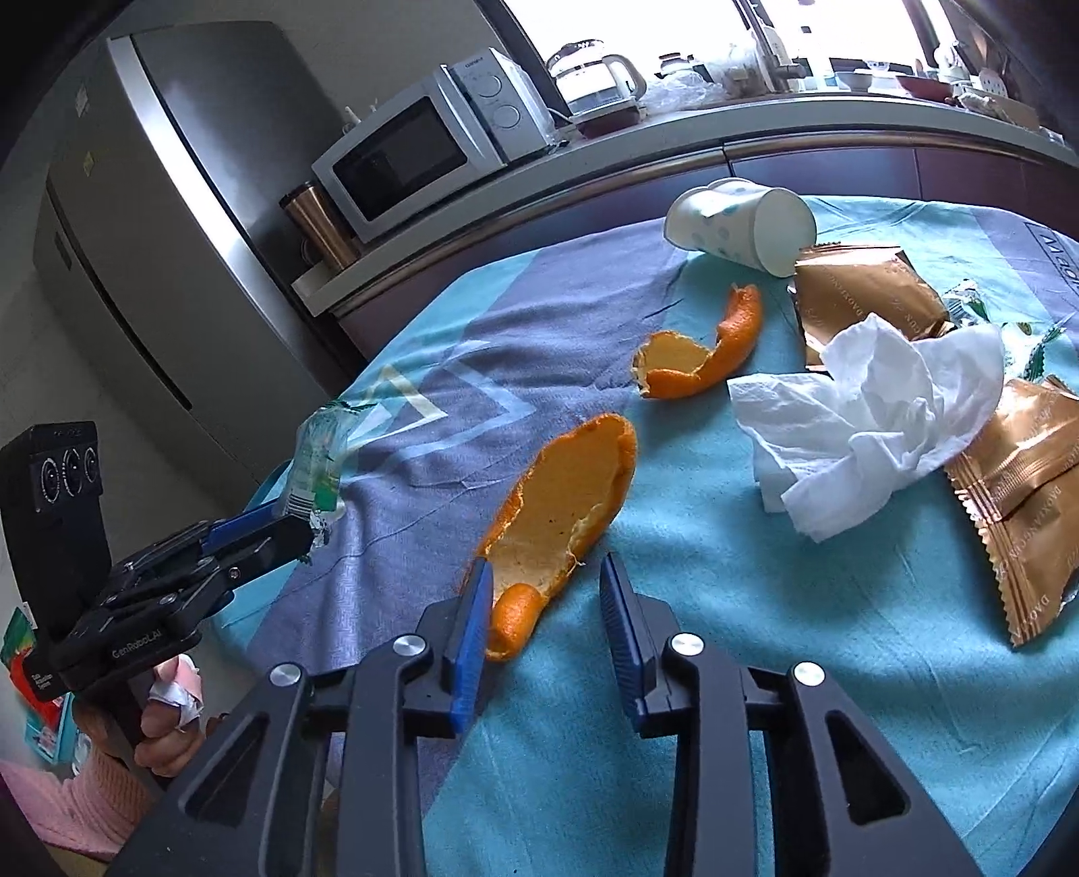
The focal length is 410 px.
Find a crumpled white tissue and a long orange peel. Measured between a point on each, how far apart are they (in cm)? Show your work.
Crumpled white tissue: pixel (870, 432), depth ≈ 8.2 cm
Long orange peel: pixel (567, 500), depth ≈ 13.1 cm
Difference across the image ≈ 7.9 cm
Depth difference = 13.1 - 8.2 = 4.9 cm
Straight-line distance = √(difference across the image² + depth difference²) = √(7.9² + 4.9²) = 9.3 cm
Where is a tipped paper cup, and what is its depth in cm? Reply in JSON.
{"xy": [742, 223], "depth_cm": 17.7}
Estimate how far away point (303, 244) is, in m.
0.659
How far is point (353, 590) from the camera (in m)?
0.179
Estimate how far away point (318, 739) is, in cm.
6.2
